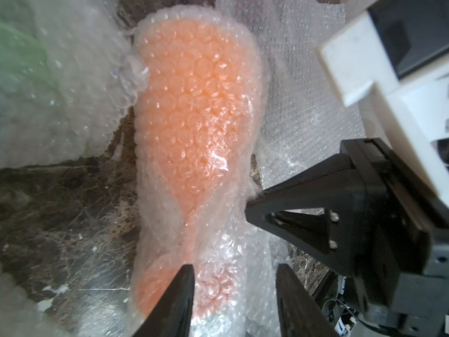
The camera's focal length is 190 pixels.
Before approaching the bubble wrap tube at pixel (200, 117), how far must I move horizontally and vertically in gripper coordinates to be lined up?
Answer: Left 20 mm, up 63 mm.
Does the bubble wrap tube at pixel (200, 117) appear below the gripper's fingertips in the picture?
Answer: No.
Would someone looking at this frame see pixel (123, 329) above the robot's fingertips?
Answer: No.
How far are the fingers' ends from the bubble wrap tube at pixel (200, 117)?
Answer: About 81 mm.
